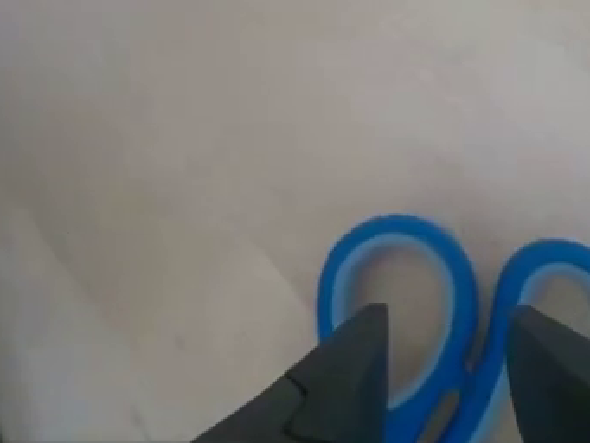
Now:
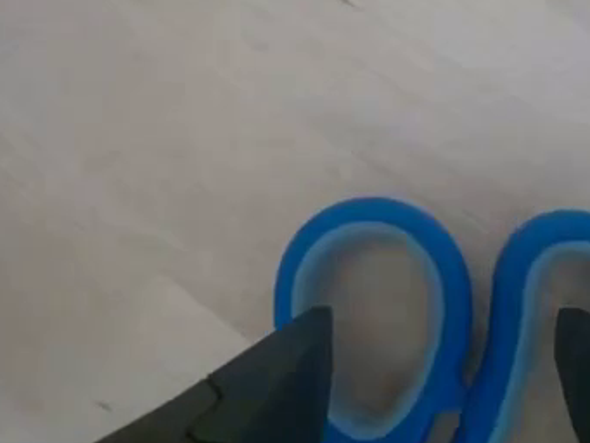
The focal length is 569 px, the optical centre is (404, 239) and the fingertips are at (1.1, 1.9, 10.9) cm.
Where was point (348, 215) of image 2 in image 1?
[388, 227]
